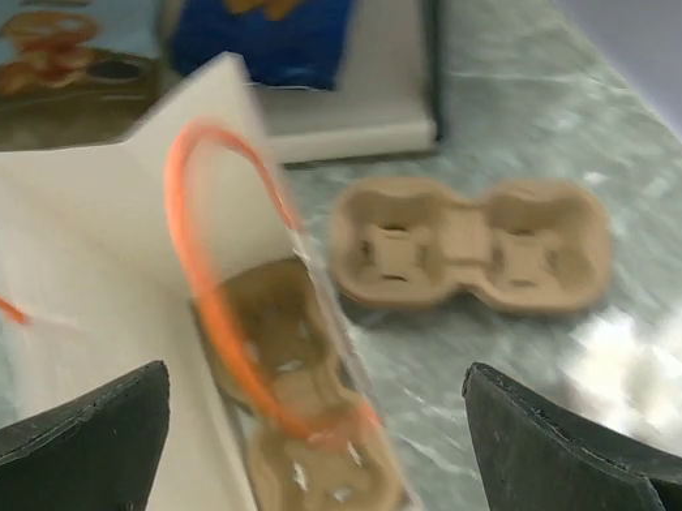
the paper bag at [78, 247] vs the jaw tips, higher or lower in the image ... higher
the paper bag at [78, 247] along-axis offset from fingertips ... 0.103m
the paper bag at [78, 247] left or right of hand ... left
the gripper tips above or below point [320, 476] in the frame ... above
